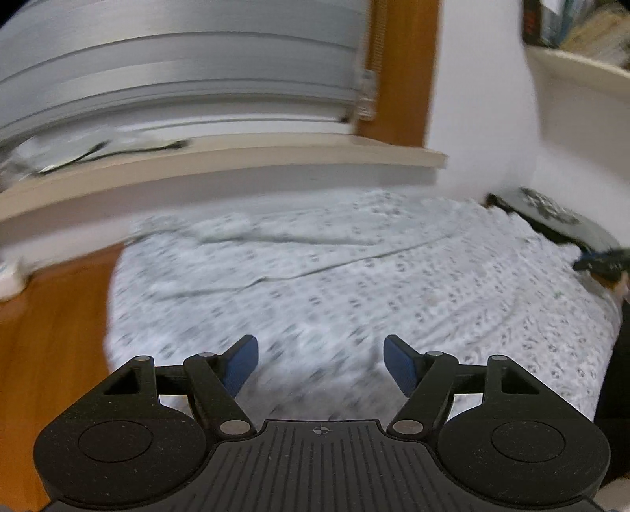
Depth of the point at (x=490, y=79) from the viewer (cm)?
46.3 centimeters

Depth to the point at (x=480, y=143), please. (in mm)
541 millimeters

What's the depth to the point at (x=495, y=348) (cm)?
22.0 centimeters

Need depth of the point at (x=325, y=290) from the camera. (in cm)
26.9 centimeters

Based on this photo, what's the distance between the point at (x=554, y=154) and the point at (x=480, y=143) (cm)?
39.6 centimeters

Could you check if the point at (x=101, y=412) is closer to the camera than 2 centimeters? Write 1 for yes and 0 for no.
0

